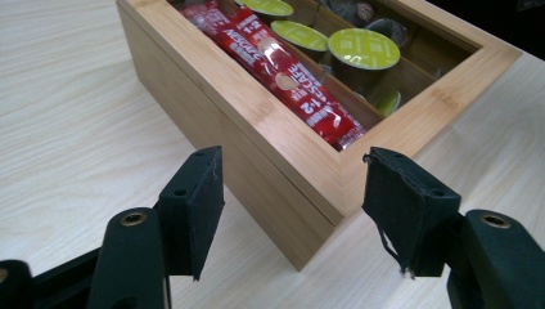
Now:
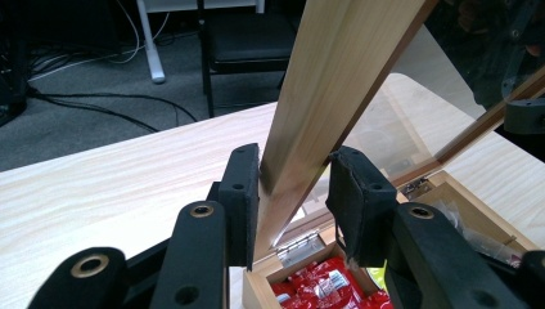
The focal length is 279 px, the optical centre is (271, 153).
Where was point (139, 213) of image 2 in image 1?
[21, 29]
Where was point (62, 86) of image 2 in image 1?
out of view
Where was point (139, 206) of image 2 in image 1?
[20, 25]
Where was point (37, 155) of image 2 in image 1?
out of view
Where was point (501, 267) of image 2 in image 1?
on the gripper
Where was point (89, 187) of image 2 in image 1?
out of view
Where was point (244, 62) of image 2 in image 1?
out of view
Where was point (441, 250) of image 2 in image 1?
on the gripper
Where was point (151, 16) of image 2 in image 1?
out of view
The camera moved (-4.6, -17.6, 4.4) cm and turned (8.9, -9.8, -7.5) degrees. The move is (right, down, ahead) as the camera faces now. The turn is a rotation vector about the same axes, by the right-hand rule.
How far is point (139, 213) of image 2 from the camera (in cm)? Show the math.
In image 1: (21, 29)
Lens distortion: small
Corrected for the turn = (21, 29) rotated by (-8.9, 9.8, 7.5) degrees = (119, 66)
Parallax in y = 66 − 213 = -147 px
Pixels from centre = 66 − 153 = -87 px
Depth = (focal length × move down − pixels from centre × move ahead) ÷ parallax = (279 × (-17.6) − (-87) × 4.4) ÷ (-147) = (-4910.4 − (-382.8)) ÷ (-147) = -4527.6 ÷ (-147) = 30.8 cm
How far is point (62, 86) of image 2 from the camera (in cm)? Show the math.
In image 1: out of view, so can't triangulate
Depth by eye ≈ 150.2 cm
